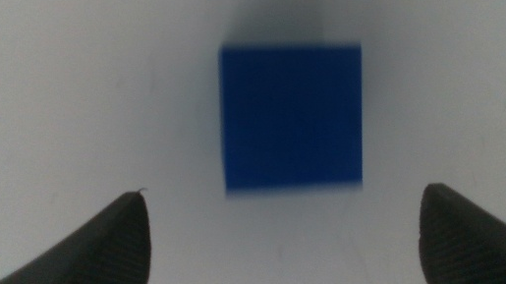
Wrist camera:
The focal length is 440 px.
Q: Give me the range from the camera to the blue cube. Use millimeters.
A: 160
Q: How wide is the blue cube where the fingers would close on it? Use millimeters.
A: 52
